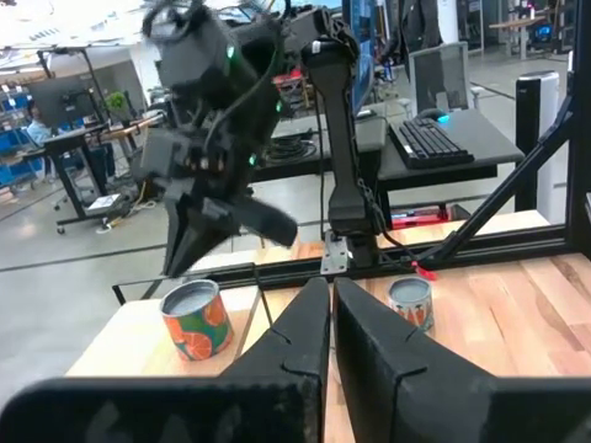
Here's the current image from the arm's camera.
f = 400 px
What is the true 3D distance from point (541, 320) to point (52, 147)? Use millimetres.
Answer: 4536 mm
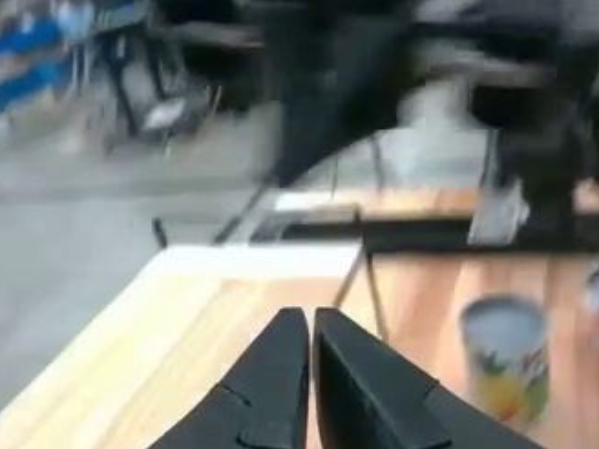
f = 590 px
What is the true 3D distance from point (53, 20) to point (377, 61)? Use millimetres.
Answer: 6101 mm
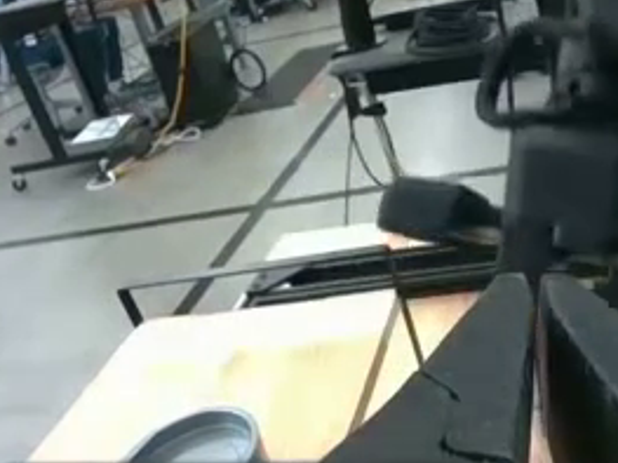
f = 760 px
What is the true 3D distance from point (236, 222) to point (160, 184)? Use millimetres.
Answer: 880 mm
